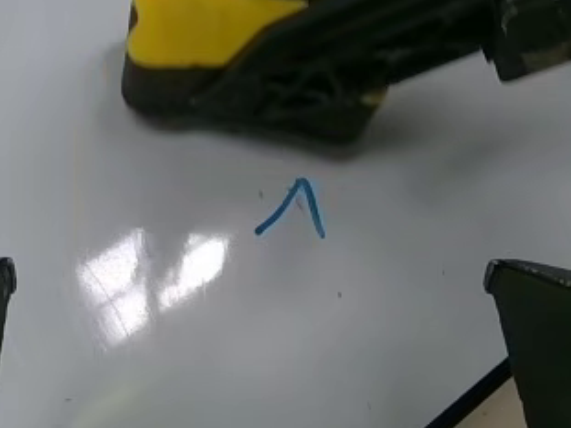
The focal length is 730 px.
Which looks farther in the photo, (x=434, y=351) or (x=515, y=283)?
(x=434, y=351)

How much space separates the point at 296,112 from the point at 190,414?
0.255ft

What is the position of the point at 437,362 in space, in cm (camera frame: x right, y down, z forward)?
(3.8, 3.8, 19.0)

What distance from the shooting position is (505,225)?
0.21 meters

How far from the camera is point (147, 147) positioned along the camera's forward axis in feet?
0.61

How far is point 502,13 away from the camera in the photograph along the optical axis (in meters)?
0.16

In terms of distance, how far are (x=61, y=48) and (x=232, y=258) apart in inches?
2.86

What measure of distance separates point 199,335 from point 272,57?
6.8 centimetres

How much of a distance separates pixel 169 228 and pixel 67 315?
3.4 cm

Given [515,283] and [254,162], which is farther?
[254,162]

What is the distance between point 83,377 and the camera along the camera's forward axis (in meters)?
0.16

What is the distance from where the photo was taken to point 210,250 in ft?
0.60

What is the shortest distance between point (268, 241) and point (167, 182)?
3.0cm

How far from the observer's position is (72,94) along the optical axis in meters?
0.18

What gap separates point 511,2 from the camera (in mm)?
155

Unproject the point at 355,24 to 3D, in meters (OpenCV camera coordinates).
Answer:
(0.015, -0.041, 0.160)

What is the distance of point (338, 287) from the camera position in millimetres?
189

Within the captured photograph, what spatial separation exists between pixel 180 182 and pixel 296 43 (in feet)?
0.16

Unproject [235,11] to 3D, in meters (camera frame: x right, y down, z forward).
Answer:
(-0.012, -0.049, 0.174)

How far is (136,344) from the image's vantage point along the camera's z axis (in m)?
0.17
